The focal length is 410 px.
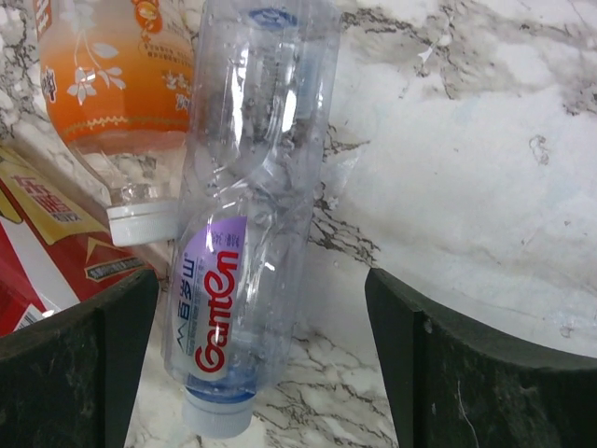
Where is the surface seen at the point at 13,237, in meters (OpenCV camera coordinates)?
(-0.119, 0.006, 0.161)

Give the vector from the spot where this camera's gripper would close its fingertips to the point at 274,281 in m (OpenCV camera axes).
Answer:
(0.005, 0.003, 0.008)

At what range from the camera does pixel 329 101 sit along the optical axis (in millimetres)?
181

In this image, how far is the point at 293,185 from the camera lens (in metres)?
0.17

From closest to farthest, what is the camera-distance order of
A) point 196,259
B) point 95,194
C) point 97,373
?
point 97,373 < point 196,259 < point 95,194

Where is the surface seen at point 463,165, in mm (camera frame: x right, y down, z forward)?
(71, -25, 178)

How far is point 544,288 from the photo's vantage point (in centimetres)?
17.5

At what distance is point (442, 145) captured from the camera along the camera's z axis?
0.18 m

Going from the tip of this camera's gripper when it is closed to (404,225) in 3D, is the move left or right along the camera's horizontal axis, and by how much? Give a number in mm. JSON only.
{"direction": "right", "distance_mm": 62}

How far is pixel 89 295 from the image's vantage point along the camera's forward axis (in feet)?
0.51

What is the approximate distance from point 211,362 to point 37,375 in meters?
0.08

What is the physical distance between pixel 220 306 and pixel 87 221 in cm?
9.3

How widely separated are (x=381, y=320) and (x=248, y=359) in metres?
0.06

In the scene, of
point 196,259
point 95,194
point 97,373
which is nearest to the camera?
point 97,373

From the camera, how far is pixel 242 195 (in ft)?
0.47

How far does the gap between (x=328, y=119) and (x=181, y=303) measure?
4.08 inches

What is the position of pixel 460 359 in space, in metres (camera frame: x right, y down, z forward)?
(0.029, 0.025, 0.075)

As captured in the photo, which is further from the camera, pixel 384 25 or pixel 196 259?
pixel 384 25

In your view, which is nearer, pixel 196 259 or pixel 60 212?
pixel 196 259

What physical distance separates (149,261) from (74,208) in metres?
0.05

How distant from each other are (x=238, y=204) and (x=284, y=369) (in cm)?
9.5

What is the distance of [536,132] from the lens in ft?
0.56

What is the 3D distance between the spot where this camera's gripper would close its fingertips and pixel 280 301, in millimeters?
24

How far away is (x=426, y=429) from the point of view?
0.303ft

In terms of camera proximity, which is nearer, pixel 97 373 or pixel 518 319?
pixel 97 373

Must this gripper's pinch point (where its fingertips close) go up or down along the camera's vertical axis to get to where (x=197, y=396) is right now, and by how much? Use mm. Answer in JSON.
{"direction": "down", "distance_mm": 53}

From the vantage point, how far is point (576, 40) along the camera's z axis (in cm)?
16.6
